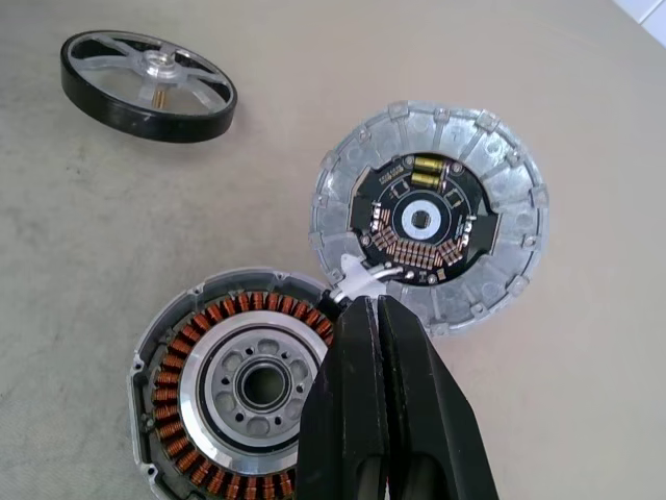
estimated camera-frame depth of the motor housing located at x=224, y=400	14.8 cm.
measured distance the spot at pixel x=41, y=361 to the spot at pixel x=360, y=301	13.8 cm.
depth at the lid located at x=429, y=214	16.6 cm.
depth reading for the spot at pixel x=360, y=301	9.3 cm.
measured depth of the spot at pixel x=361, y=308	9.0 cm.
